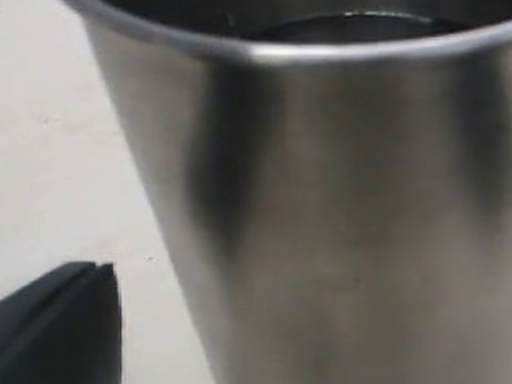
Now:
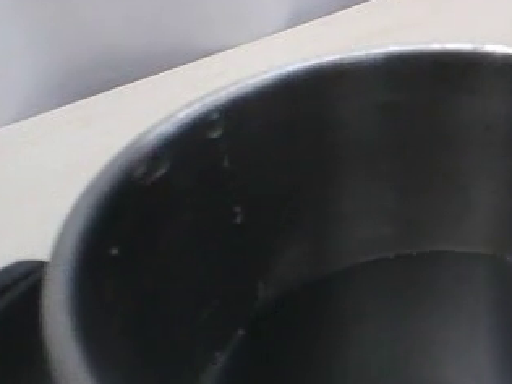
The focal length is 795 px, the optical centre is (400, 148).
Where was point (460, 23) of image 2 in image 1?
out of view
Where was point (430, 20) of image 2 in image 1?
out of view
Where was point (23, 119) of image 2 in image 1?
out of view
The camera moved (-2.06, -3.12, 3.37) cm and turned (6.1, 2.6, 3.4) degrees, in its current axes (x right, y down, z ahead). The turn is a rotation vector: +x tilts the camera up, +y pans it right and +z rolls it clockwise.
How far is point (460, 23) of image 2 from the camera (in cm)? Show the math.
In image 1: out of view, so can't triangulate
Depth by eye ~ 50.3 cm
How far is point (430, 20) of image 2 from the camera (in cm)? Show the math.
In image 1: out of view, so can't triangulate
Depth by eye ~ 51.0 cm
